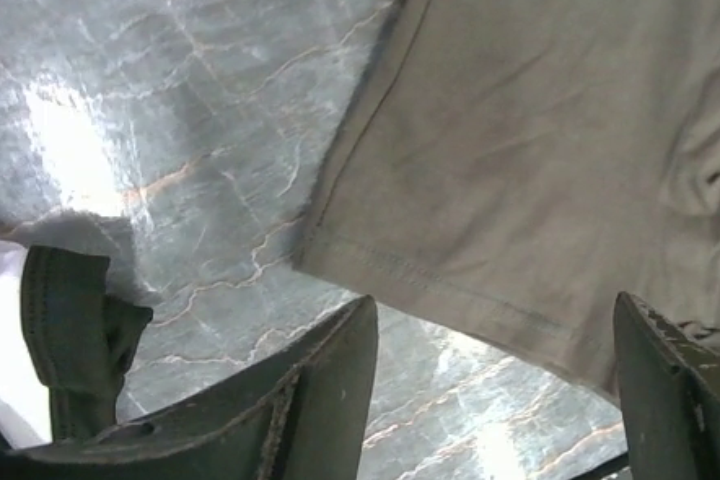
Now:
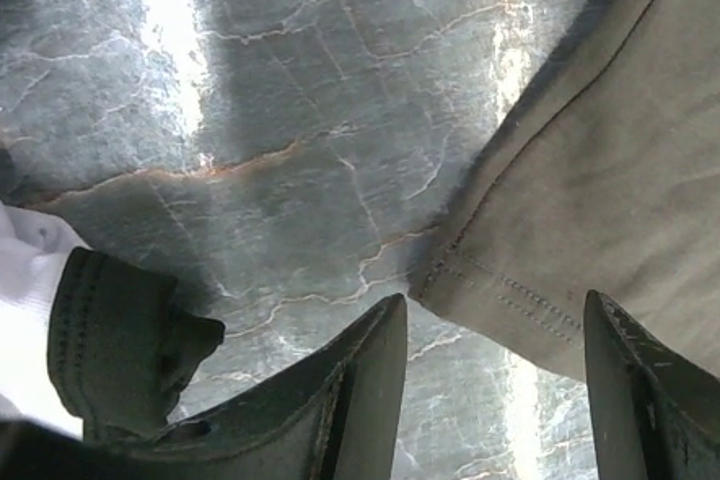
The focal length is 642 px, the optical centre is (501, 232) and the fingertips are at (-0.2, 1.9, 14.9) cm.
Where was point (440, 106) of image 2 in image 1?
[288, 124]
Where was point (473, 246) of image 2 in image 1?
[333, 221]
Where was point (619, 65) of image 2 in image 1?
[406, 74]
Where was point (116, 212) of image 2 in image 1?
[59, 233]
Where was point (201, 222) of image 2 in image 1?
[124, 233]
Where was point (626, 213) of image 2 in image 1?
[443, 181]
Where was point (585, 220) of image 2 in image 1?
[414, 191]
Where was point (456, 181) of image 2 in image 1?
[312, 178]
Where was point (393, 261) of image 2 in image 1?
[277, 246]
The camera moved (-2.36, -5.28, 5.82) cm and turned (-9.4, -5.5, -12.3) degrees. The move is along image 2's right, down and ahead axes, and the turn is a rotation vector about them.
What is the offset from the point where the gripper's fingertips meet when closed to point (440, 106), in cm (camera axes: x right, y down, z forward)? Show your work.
Match in image 1: (288, 124)
Lens distortion: small
With the camera's turn undone = (288, 124) rotated by (9.4, 5.5, 12.3) degrees = (385, -22)
Shift in y = -22 − 106 = -128 px
Pixels from centre = -22 − 232 = -254 px
Depth = (focal length × move down − pixels from centre × move ahead) ÷ shift = (642 × (-5.28) − (-254) × 5.82) ÷ (-128) = (-3389.76 − (-1478.28)) ÷ (-128) = -1911.48 ÷ (-128) = 14.9 cm
Right of the camera = (x − centre x) × depth ÷ focal length = (440 − 501) × 14.9 ÷ 642 = -1.4 cm
Down from the camera = (y − centre y) × depth ÷ focal length = (106 − 232) × 14.9 ÷ 642 = -2.9 cm
From the fingertips = (right, down, depth) − fingertips = (-1.4, -2.9, 14.9) − (-0.2, 1.9, 14.9) = (-1.2, -4.8, 0.0) cm
Between the fingers? no
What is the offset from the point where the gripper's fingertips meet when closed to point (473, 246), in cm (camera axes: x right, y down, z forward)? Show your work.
Match in image 1: (333, 221)
Lens distortion: small
With the camera's turn undone = (333, 221) rotated by (9.4, 5.5, 12.3) degrees = (412, 87)
Shift in y = 87 − 246 = -159 px
Pixels from centre = 87 − 232 = -145 px
Depth = (focal length × move down − pixels from centre × move ahead) ÷ shift = (642 × (-5.28) − (-145) × 5.82) ÷ (-159) = (-3389.76 − (-843.9)) ÷ (-159) = -2545.86 ÷ (-159) = 16.0 cm
Right of the camera = (x − centre x) × depth ÷ focal length = (473 − 501) × 16.0 ÷ 642 = -0.7 cm
Down from the camera = (y − centre y) × depth ÷ focal length = (246 − 232) × 16.0 ÷ 642 = 0.3 cm
From the fingertips = (right, down, depth) − fingertips = (-0.7, 0.3, 16.0) − (-0.2, 1.9, 14.9) = (-0.5, -1.6, 1.1) cm
Between the fingers? no
